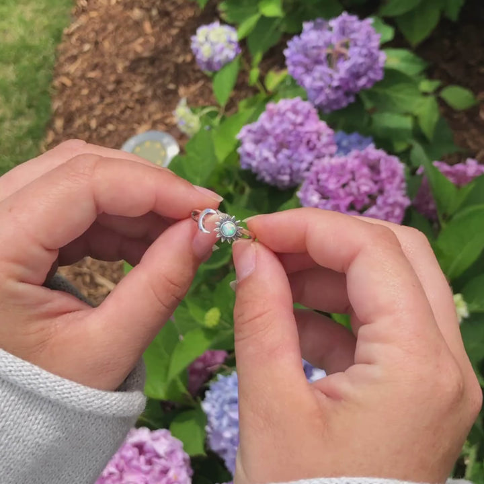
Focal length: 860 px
* **camera depth of the lavender flower cluster located at [228, 413] (cm):** 85.3
* **d(the lavender flower cluster located at [228, 413], the green leaf located at [162, 366]) (cm):** 15.6
* **the green leaf located at [162, 366] distance from viewpoint (cm):** 98.5
